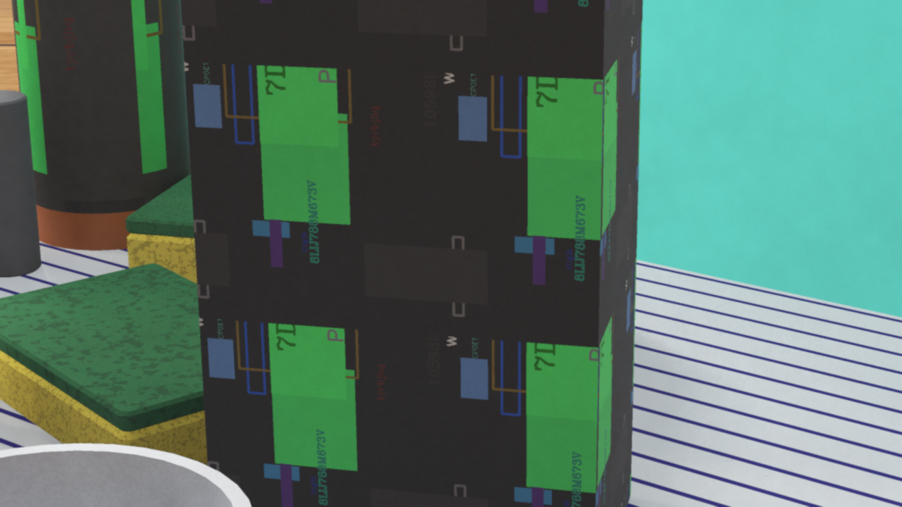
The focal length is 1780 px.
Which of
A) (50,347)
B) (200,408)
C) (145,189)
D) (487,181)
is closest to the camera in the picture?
(487,181)

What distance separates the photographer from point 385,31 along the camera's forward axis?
15.39 inches

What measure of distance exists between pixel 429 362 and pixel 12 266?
0.971ft

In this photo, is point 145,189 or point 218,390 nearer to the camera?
point 218,390

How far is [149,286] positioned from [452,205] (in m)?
0.207

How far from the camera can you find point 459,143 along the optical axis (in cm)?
39.5

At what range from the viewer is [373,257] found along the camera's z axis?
16.08 inches

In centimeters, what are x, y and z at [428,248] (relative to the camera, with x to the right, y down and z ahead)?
(-0.5, -0.1, 40.5)

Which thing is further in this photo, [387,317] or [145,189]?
[145,189]

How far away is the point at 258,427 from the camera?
16.90 inches

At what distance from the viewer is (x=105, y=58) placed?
67.1cm

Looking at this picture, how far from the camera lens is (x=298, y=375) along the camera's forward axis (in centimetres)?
42.2

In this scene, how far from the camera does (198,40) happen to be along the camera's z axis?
40.2 cm

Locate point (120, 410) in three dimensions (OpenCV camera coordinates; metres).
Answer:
(-0.090, 0.043, 0.485)

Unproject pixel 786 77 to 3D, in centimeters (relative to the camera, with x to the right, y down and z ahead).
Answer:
(16.6, -8.7, 88.4)

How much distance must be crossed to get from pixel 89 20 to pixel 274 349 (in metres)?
0.283

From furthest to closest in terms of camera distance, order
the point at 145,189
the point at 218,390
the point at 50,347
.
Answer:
the point at 145,189 > the point at 50,347 > the point at 218,390

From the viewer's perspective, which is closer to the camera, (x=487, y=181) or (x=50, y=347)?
(x=487, y=181)

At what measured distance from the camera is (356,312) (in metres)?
0.414

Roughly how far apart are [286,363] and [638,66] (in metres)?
0.113

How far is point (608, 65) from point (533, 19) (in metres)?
0.020

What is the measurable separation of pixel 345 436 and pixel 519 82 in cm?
9.8

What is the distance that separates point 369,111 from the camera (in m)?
0.398
